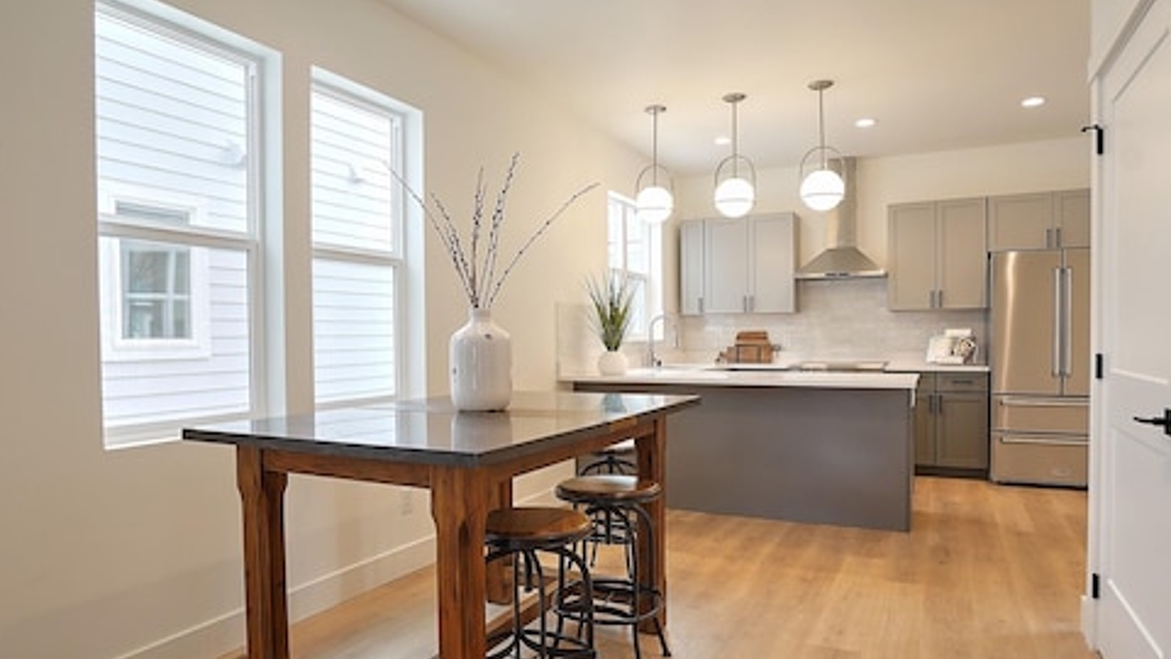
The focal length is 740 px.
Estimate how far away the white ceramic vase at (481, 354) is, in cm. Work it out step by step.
Edge pixels: (479, 308), (479, 412)
Physical size ≈ 33.7 cm
Apparent size = 412 - 308 = 104 px
Depth = focal length · physical size / apparent size = 740 · 33.7 / 104 = 239.8 cm
